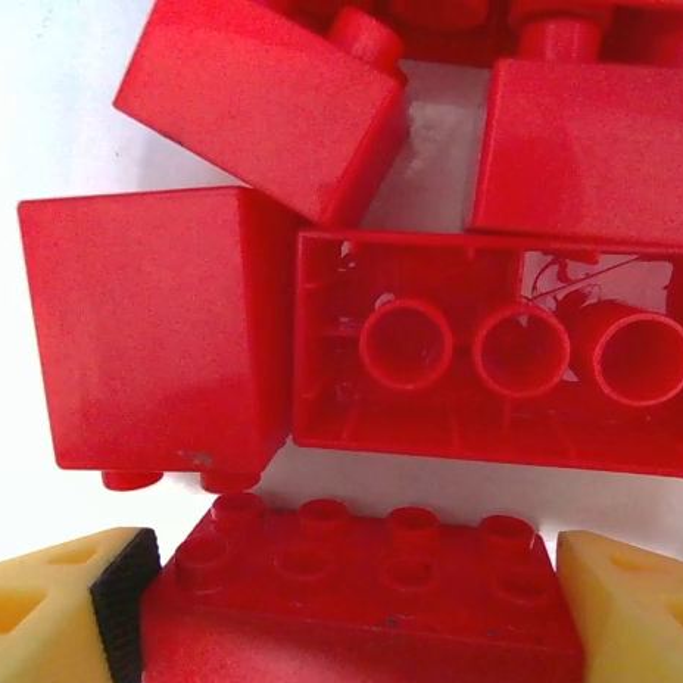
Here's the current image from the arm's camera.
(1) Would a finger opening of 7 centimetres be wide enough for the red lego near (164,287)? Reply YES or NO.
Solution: YES
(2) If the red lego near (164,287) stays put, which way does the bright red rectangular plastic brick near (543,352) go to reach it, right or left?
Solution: left
